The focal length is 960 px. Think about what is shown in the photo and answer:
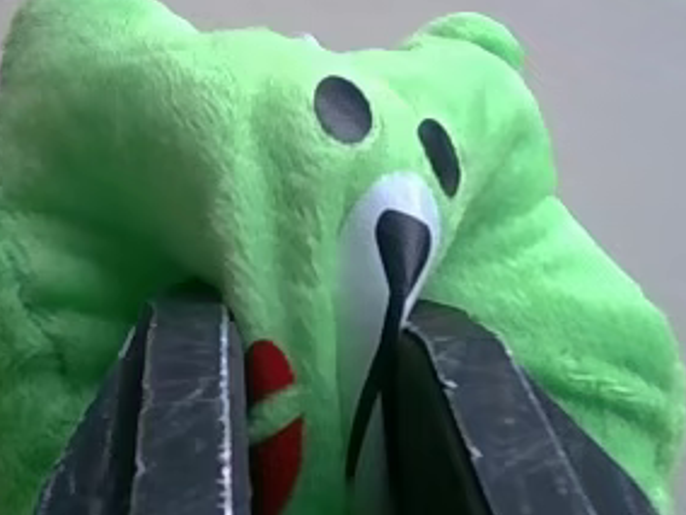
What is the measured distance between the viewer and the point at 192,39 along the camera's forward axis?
0.330 feet

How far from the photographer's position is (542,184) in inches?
4.68

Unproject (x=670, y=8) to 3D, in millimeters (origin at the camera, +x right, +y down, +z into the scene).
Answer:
(61, -47, 186)

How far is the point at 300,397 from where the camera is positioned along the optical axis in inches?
3.26

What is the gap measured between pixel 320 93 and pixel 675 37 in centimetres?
11.1

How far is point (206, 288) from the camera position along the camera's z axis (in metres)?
0.090

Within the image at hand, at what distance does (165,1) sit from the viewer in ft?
0.479

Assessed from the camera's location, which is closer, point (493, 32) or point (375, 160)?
point (375, 160)

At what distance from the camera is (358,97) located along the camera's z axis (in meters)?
0.098

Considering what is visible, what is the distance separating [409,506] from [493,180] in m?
0.045

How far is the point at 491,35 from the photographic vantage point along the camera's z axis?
0.130 metres

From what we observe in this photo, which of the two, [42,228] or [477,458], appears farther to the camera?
[42,228]

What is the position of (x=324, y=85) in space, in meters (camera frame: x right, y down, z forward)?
(-0.002, -0.018, 0.097)

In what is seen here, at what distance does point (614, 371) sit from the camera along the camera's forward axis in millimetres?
108

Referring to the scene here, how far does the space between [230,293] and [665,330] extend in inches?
2.18

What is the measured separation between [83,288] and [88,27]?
1.24 inches

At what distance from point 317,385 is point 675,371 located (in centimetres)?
5.1

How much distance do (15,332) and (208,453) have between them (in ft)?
0.119

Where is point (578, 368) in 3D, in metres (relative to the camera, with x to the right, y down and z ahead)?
(0.024, 0.012, 0.105)

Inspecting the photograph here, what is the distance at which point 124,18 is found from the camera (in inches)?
4.15
